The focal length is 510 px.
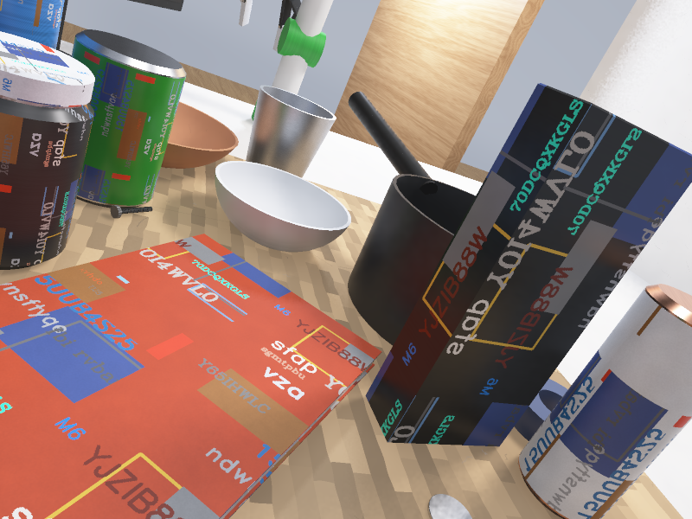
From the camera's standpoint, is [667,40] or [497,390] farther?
[667,40]

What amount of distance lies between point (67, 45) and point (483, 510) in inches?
31.40

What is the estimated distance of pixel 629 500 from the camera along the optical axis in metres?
0.328

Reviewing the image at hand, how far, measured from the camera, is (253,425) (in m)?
0.237

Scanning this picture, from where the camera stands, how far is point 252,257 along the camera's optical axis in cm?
40.6

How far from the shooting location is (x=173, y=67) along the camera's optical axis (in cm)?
36.1

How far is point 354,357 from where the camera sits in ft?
1.047

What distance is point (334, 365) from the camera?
0.304 metres

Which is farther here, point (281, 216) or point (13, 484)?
point (281, 216)

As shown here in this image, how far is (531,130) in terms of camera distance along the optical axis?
0.763 feet

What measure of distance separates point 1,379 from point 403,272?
0.792ft

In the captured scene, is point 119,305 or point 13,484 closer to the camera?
point 13,484

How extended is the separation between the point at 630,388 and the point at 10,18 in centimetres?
40.4

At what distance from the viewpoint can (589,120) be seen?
0.211 meters

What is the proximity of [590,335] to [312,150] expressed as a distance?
14.41 inches

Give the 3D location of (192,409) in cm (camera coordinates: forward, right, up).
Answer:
(23.1, -6.9, -6.7)

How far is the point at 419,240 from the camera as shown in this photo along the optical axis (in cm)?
35.2

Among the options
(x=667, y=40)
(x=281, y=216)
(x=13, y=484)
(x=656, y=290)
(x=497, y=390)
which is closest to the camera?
(x=13, y=484)

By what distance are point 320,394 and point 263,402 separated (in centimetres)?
3.5

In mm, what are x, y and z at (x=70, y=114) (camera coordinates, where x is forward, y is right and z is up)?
(257, -138, 72)

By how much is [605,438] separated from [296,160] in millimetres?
383

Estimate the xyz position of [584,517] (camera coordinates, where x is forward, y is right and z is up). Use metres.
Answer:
(0.280, 0.130, -0.141)

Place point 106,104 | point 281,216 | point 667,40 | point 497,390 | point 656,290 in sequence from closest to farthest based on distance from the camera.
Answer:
point 656,290 < point 497,390 < point 106,104 < point 281,216 < point 667,40
